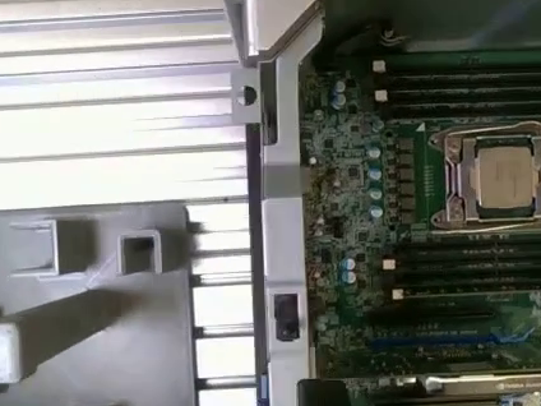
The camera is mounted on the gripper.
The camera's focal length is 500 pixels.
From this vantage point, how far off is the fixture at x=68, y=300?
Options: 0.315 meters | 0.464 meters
0.315 meters
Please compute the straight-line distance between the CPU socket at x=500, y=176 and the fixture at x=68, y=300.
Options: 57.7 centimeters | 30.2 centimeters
30.2 centimeters
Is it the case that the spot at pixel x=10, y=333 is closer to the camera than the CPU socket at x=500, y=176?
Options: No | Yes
Yes
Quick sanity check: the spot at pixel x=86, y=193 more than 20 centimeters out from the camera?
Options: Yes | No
Yes
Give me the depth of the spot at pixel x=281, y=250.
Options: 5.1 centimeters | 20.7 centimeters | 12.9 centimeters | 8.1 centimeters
20.7 centimeters
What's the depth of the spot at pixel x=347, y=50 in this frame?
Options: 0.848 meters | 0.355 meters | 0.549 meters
0.355 meters
